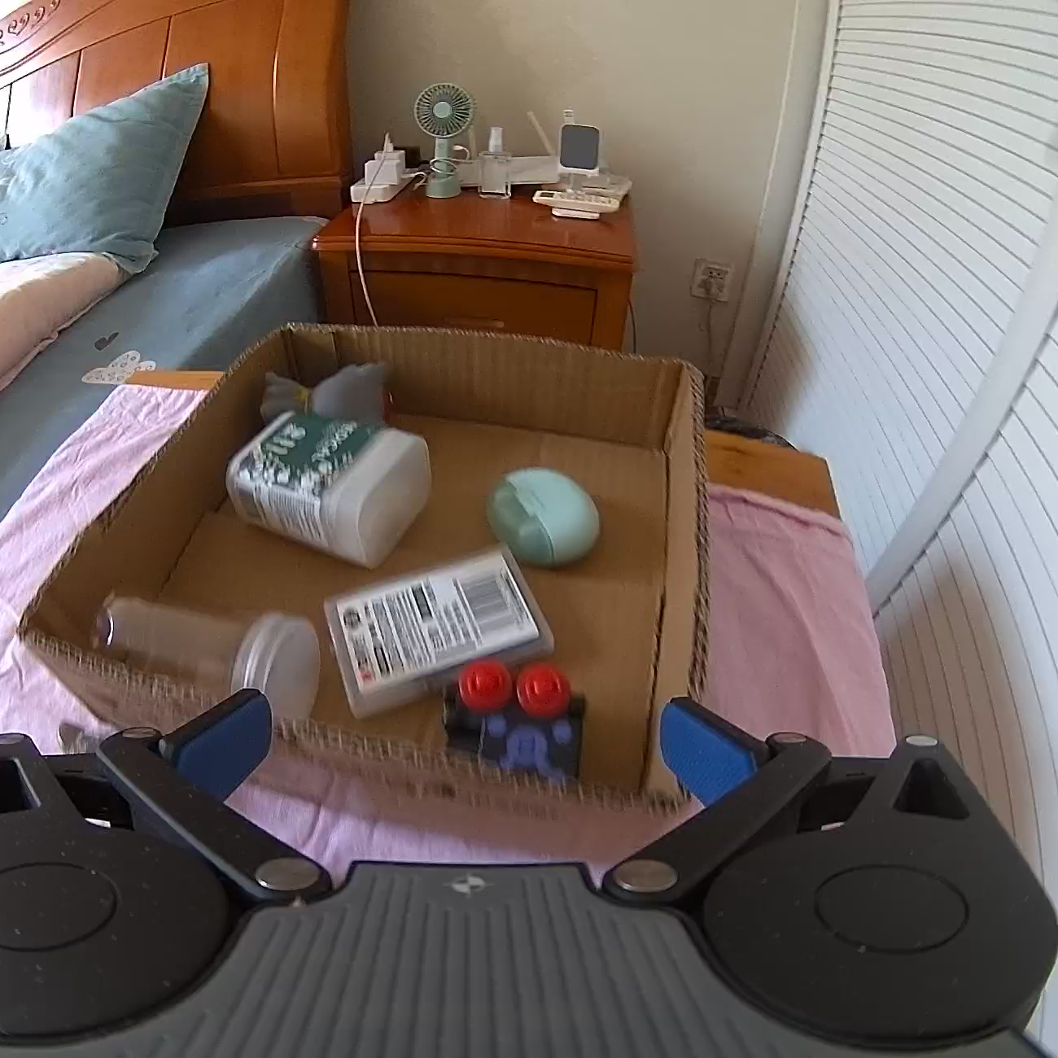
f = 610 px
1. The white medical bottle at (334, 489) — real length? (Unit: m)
0.095 m.
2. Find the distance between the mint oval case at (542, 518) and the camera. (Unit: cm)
28.0 cm.
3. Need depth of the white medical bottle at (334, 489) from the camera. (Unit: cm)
26.0 cm.
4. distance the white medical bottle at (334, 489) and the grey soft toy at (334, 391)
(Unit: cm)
9.2 cm.
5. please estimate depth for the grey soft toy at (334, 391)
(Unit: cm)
32.4 cm.
